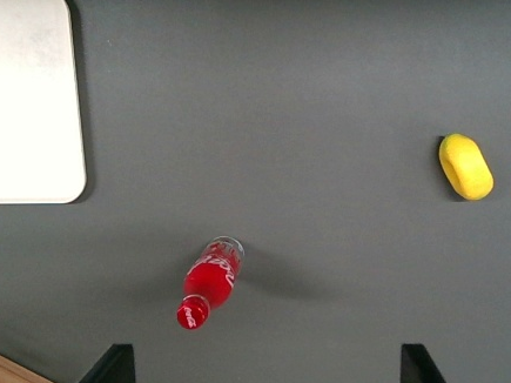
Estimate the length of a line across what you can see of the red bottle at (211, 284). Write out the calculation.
True size ≈ 5.1 cm
Endpoints: (188, 271), (229, 294)
Apparent size = √((229 - 188)² + (294 - 271)²) = 47 px
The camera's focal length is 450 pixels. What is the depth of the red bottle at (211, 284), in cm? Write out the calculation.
Depth = focal length · true size / apparent size = 450 · 5.1 / 47 = 48.8 cm
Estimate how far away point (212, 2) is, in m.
0.55
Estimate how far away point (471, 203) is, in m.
0.59
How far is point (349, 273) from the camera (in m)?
0.61
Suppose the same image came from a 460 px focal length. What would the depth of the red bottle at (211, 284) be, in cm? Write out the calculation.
Depth = focal length · true size / apparent size = 460 · 5.1 / 47 = 49.9 cm
